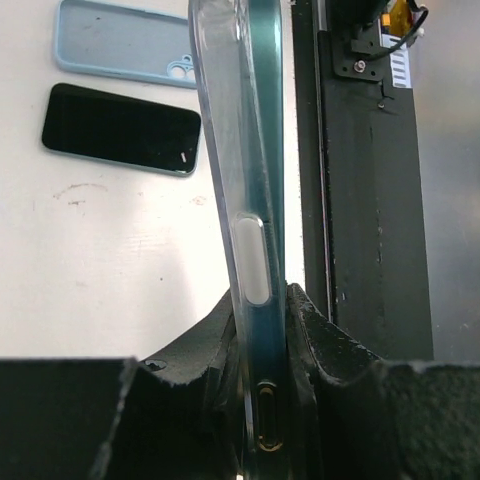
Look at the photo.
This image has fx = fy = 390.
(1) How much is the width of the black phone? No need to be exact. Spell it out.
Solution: sixty-eight millimetres
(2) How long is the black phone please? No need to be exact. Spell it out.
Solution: one hundred forty-three millimetres
